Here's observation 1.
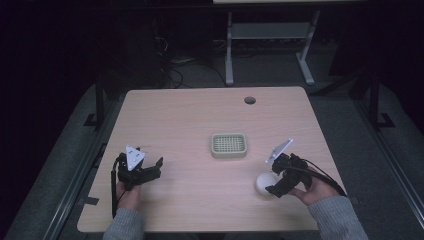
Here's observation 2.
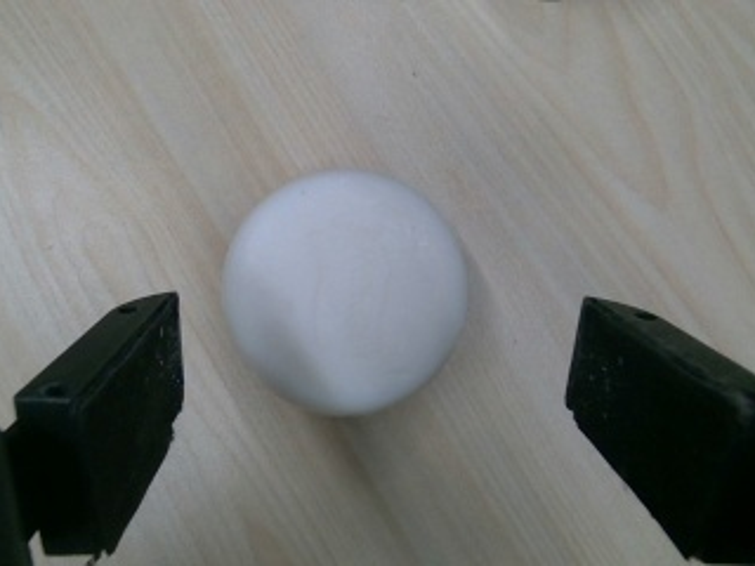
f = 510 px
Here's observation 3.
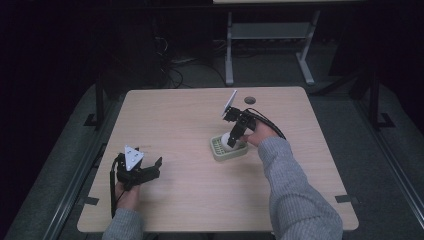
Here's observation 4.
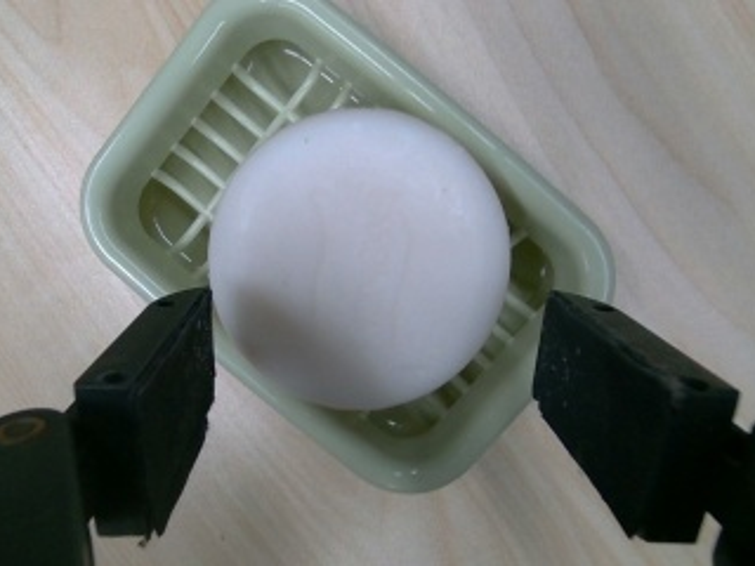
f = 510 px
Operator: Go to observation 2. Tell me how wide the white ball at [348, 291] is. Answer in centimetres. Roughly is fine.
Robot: 6
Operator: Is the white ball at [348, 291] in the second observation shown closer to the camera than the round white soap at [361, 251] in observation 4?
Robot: No.
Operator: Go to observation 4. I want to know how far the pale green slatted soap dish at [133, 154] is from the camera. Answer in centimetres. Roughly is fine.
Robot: 13
